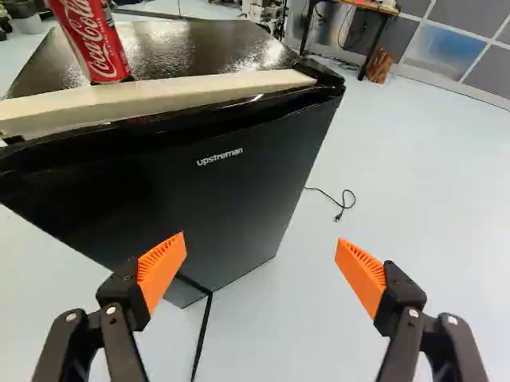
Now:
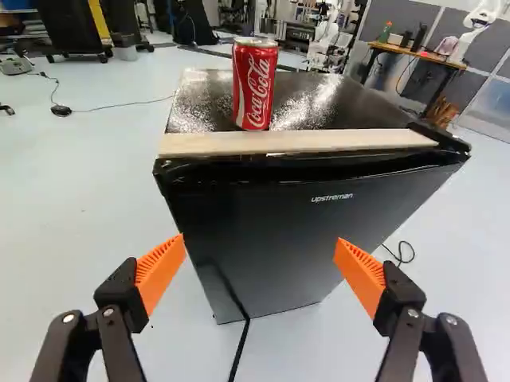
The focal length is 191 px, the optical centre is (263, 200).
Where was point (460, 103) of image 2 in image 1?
[397, 52]
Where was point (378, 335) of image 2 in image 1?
[326, 274]
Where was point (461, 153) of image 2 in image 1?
[337, 87]
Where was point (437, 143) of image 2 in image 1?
[316, 80]
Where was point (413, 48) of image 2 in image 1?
out of view
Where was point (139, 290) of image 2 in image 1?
on the gripper
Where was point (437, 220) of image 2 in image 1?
[375, 166]
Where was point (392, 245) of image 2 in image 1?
[335, 194]
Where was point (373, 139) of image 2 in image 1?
[249, 82]
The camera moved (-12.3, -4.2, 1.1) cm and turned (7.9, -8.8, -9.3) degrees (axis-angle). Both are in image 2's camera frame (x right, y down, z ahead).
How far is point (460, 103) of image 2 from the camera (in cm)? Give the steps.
In image 1: (397, 52)
Lens distortion: too large to triangulate
Estimated depth ≈ 250.2 cm
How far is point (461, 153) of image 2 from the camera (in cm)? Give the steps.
In image 1: (337, 87)
Lens distortion: too large to triangulate
Estimated depth ≈ 30.1 cm
